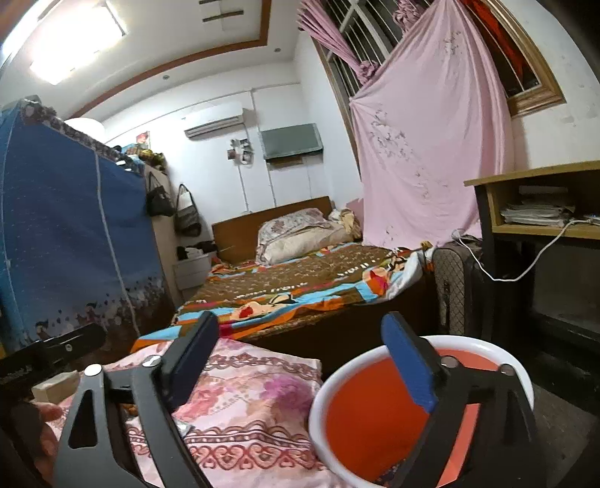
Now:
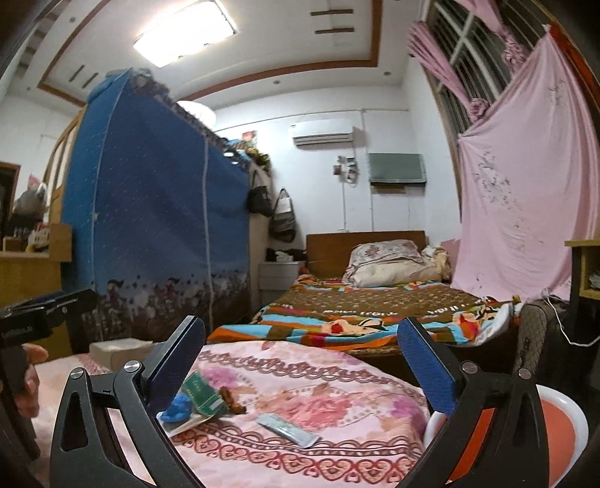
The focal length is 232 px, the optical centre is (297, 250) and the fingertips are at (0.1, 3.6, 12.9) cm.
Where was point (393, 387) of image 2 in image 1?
[271, 366]
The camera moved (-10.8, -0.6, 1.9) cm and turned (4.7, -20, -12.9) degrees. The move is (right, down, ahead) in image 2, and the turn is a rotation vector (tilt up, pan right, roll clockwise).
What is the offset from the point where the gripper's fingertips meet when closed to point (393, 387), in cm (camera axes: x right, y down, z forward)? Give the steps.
Match in image 1: (271, 366)
Lens distortion: too large to triangulate
Depth by eye ≈ 25.6 cm
Right of the camera ≈ 13.2 cm
Down from the camera ≈ 18.6 cm
Offset = (right, down, depth) − fingertips = (13.2, 18.6, 25.6) − (0.1, 3.6, 12.9) = (13.1, 15.0, 12.7) cm
Would the fingertips close on that exact spot? no
